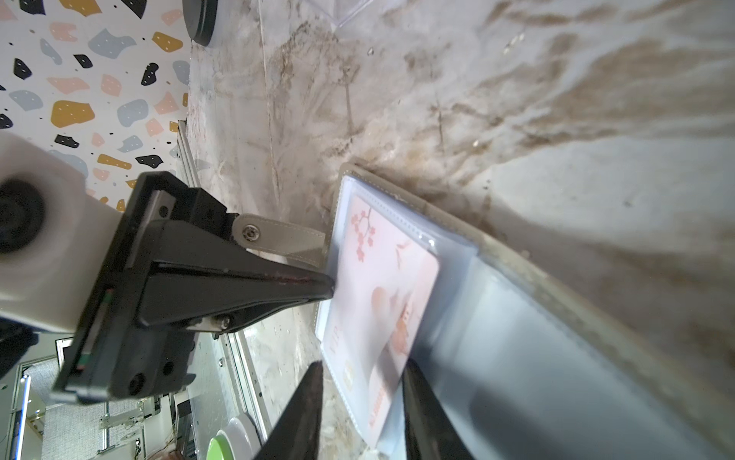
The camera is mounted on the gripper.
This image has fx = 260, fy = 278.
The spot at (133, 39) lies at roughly 41.2 cm from the camera.
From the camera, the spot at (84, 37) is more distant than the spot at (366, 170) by 26.3 cm.
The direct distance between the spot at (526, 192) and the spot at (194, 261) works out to 13.2 cm.
